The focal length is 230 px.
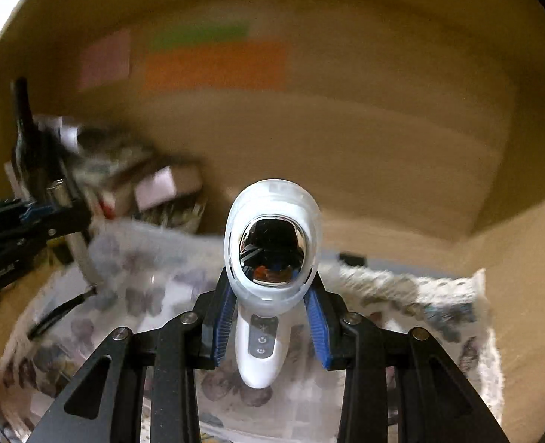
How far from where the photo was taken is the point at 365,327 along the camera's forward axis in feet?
0.228

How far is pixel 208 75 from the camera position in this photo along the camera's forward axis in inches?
9.33

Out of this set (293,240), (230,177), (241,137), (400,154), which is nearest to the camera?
(293,240)

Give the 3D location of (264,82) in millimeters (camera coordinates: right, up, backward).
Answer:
(-9, 161, -232)

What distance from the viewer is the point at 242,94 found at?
246mm

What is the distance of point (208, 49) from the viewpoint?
215 millimetres

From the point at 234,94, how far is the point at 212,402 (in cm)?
32.8

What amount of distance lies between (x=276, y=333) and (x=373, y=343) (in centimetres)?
6.2

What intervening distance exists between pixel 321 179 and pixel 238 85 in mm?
158

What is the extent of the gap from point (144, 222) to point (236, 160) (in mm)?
152

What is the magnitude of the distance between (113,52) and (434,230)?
0.570 metres

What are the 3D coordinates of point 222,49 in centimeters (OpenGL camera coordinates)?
(-5.9, 20.5, -21.3)

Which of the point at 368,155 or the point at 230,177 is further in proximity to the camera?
the point at 230,177

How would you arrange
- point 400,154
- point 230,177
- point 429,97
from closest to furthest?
point 429,97
point 400,154
point 230,177

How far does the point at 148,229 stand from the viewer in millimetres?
222

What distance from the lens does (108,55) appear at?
0.224m

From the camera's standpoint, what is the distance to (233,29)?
19.5 cm

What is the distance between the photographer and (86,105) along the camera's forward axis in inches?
11.10

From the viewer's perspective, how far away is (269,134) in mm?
271

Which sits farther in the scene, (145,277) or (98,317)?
(145,277)

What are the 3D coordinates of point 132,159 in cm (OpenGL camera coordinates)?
(-18.5, 8.1, -25.6)

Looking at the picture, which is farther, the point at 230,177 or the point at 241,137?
the point at 230,177

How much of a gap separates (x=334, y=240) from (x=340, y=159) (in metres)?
0.128
